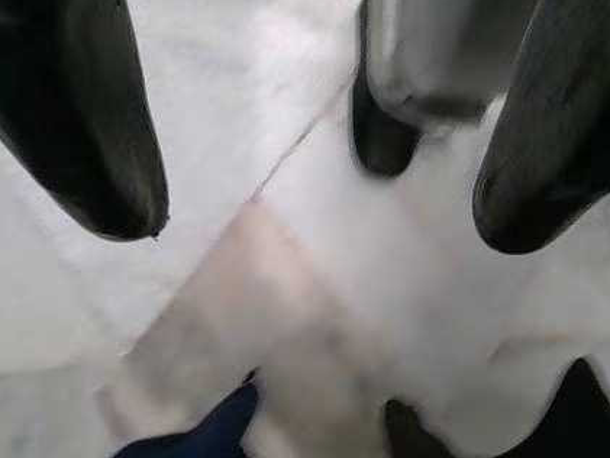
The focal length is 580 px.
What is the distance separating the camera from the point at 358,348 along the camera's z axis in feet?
1.98

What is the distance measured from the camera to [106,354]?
62.4 cm

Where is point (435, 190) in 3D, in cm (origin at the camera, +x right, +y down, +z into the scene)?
(13.5, -3.9, 59.9)

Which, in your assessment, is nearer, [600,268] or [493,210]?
[493,210]

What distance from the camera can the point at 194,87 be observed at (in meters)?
0.62

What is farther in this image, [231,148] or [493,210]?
[231,148]

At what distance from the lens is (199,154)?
61.6 centimetres

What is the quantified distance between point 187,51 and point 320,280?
0.907 feet

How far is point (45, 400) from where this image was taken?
629mm

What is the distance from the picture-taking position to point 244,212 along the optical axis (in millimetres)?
613

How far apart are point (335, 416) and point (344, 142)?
0.29m

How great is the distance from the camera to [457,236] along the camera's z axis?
0.60m

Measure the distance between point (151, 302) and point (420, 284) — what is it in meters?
0.29

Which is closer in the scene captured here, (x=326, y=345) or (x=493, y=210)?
(x=493, y=210)

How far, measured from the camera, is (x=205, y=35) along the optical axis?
614 millimetres

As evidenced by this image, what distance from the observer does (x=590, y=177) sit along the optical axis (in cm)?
7.6

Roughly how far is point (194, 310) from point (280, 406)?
140 mm

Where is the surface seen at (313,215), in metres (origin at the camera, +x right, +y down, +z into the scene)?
(0.009, -0.014, 0.608)

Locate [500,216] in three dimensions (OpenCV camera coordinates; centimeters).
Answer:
(3.3, -0.2, 9.7)

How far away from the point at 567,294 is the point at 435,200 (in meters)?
0.17

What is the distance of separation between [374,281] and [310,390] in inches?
5.37
